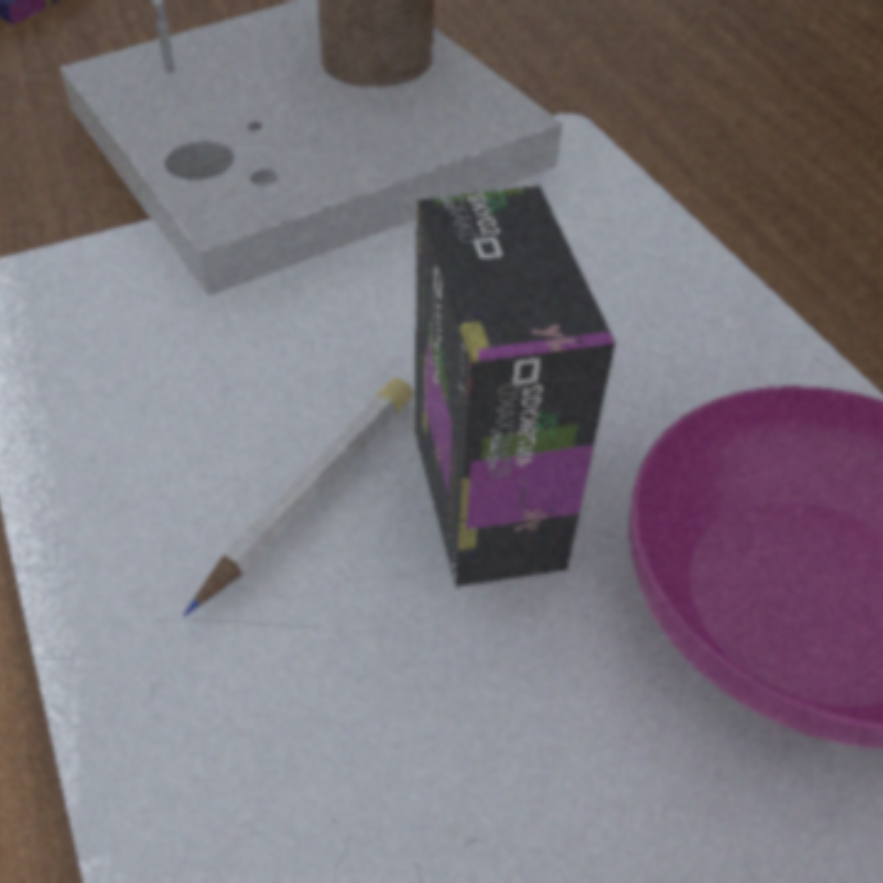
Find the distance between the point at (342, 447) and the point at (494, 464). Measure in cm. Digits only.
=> 7
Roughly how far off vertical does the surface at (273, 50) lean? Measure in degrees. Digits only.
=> 90
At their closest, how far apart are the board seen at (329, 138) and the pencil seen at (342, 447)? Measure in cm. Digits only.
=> 7
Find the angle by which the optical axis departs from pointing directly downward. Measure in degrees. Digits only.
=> 42
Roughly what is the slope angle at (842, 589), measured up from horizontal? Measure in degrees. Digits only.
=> 0
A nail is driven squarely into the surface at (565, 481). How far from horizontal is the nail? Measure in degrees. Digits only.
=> 0
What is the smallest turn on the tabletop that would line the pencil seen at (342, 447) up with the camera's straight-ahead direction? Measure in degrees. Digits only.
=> 31
